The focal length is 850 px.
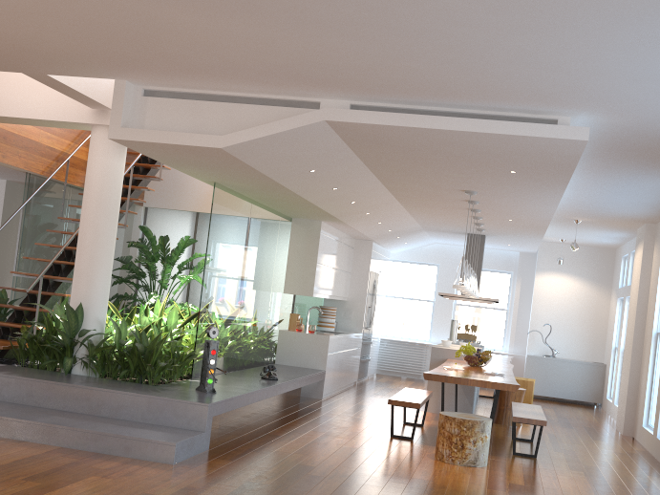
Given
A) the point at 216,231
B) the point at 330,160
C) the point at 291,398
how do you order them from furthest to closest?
the point at 291,398
the point at 216,231
the point at 330,160

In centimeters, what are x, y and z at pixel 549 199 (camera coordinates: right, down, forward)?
(219, -48, 843)

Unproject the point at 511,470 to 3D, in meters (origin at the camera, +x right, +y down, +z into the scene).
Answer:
(1.56, 1.92, 7.17)

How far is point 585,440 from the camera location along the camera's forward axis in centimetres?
969

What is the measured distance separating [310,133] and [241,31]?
5.12 ft

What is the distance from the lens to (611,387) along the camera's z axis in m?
13.5

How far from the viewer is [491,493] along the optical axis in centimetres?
614

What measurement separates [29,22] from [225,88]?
1.49 m

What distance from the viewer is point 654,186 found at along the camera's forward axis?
8.04 meters

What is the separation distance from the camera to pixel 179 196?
11950mm

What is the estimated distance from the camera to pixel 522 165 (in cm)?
680

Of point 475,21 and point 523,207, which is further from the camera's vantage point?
point 523,207

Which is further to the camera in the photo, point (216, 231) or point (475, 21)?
point (216, 231)

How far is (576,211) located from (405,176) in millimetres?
3302

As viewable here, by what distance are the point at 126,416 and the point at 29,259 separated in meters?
3.62

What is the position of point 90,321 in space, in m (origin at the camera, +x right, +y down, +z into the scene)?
(-2.11, 0.65, 7.49)

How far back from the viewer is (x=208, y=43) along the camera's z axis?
510 centimetres

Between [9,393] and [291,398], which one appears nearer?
[9,393]

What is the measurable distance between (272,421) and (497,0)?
553cm

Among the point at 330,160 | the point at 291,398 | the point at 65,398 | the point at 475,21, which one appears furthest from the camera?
the point at 291,398

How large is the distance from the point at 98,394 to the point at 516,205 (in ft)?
16.0

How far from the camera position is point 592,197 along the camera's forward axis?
914 cm

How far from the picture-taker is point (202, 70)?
226 inches
